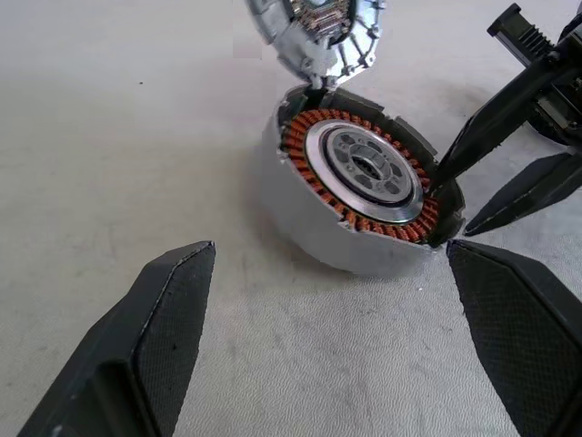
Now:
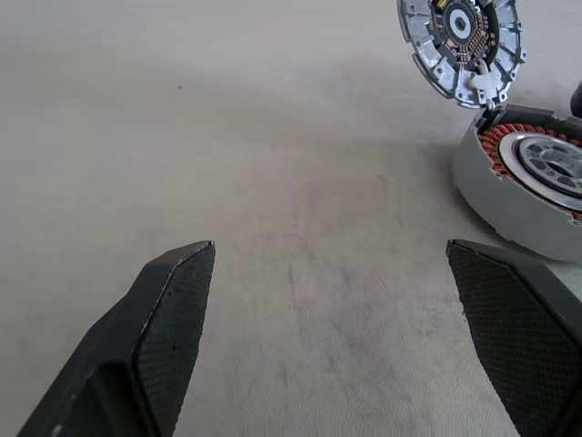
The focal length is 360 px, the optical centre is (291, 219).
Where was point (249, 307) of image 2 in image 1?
hidden
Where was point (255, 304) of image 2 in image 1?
hidden
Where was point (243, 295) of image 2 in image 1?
hidden
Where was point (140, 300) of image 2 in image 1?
on the gripper
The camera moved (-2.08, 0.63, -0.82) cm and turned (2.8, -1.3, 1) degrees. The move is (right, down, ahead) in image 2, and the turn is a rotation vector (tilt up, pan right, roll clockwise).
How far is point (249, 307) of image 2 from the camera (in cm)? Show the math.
Same point in image 1: hidden, so can't triangulate
Estimated depth ≈ 10.8 cm
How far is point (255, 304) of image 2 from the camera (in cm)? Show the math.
Same point in image 1: hidden, so can't triangulate
Estimated depth ≈ 10.9 cm
